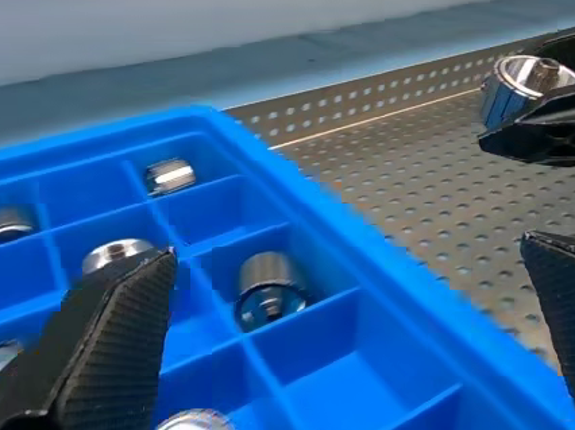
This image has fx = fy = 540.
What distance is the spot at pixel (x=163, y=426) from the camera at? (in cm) 18 cm or so.
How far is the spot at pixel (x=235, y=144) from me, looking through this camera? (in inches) The spot at pixel (x=235, y=144) sits about 12 in away.
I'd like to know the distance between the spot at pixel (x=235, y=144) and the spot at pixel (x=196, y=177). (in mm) They're about 53 mm apart.
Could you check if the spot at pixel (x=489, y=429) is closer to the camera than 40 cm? Yep.
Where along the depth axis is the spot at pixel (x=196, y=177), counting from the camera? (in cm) I'd say 34 cm.
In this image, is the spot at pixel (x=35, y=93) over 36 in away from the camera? Nope.
